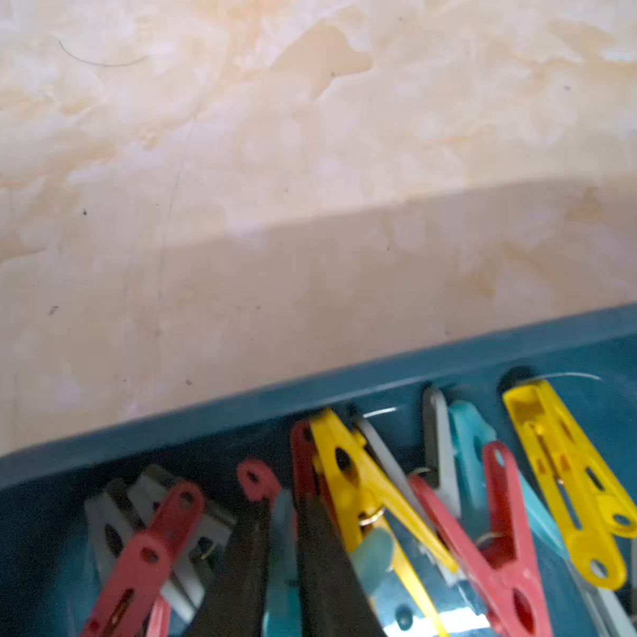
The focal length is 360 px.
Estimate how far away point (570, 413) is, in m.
0.130
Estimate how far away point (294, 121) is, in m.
0.149
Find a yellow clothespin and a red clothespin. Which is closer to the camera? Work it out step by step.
Yellow clothespin: pixel (570, 467), depth ≈ 11.3 cm
Red clothespin: pixel (142, 571), depth ≈ 8.8 cm
Compare the depths: 8.8 < 11.3
Closer to the camera: red clothespin
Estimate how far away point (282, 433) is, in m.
0.128
